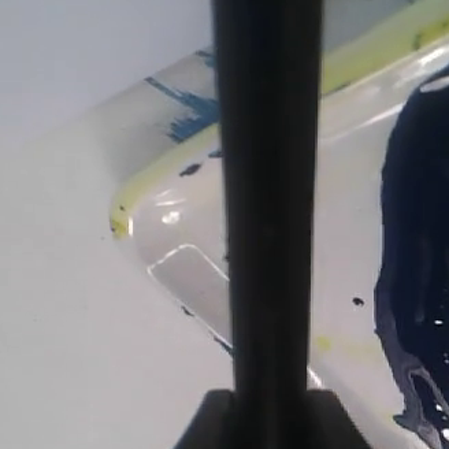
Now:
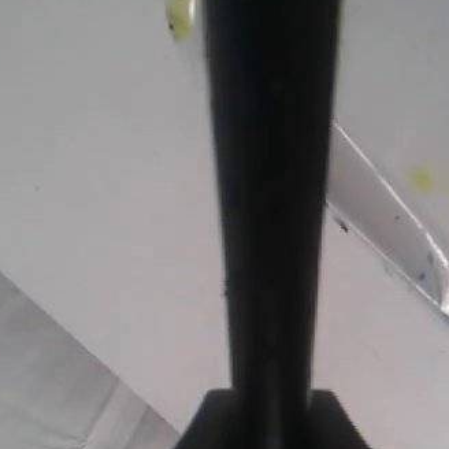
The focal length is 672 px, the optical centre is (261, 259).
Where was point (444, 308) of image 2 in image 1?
hidden
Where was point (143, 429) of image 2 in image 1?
out of view
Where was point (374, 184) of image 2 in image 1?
hidden
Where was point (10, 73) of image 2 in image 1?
out of view
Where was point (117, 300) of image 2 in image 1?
[30, 421]
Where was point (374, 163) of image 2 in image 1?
hidden
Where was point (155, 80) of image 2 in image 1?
[87, 249]
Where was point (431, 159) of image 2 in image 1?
[329, 328]
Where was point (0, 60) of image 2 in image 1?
out of view
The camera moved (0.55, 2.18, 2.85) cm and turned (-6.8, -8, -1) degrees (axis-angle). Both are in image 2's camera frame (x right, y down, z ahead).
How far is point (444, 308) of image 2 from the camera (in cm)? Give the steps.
In image 1: hidden, so can't triangulate
Depth by eye ≈ 20.7 cm
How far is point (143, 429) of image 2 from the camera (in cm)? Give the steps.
In image 1: out of view, so can't triangulate
Depth by eye ≈ 77.2 cm
